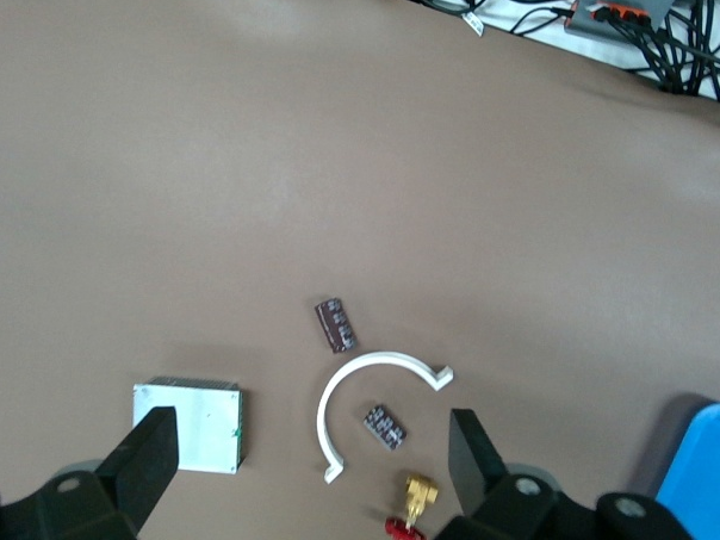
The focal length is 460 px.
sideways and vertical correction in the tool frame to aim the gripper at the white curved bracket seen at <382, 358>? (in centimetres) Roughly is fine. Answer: right: 6 cm; down: 9 cm
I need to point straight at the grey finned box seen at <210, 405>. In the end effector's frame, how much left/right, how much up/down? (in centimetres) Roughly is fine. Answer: left: 15 cm; down: 14 cm
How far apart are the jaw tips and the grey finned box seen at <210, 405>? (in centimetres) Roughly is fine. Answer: 42 cm
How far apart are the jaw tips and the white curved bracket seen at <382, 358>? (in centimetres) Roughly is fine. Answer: 40 cm
